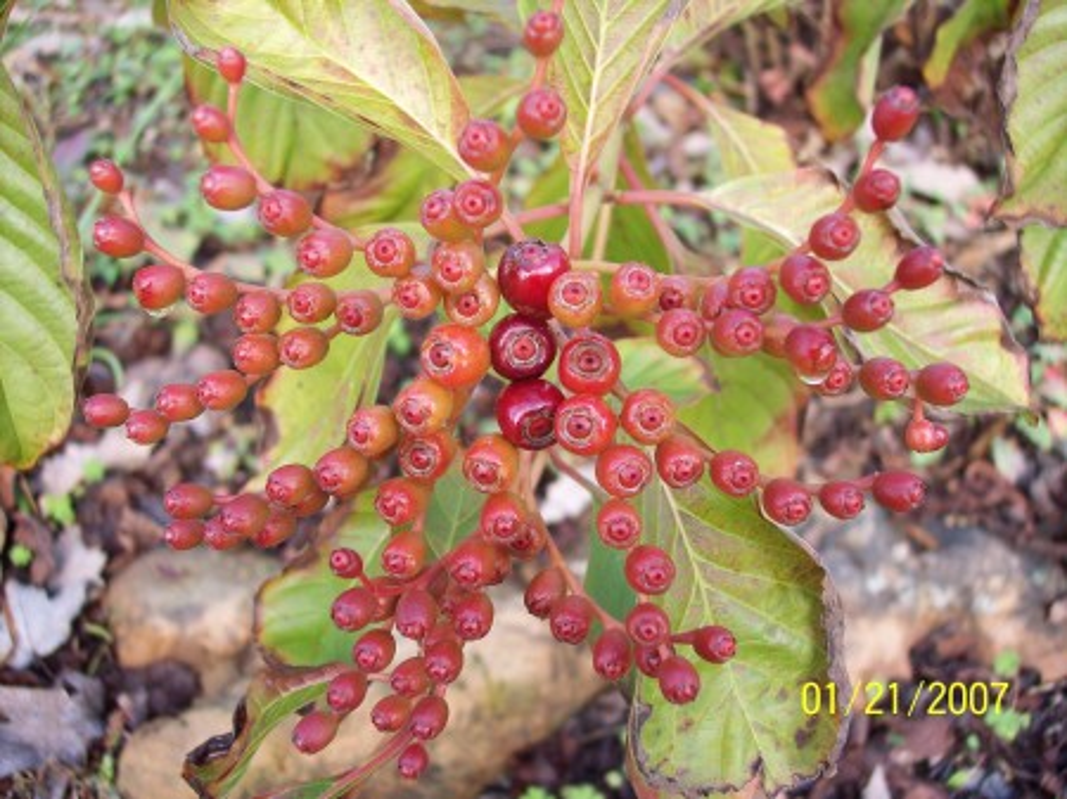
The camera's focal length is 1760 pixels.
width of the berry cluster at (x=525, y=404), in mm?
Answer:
about 106 millimeters
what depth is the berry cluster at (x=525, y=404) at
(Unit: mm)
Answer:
about 214 millimeters
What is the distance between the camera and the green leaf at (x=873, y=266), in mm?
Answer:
about 247 millimeters
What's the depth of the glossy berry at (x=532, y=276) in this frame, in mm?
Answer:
about 211 millimeters
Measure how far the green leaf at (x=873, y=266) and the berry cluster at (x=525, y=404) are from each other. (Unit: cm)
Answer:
about 6.2 centimeters
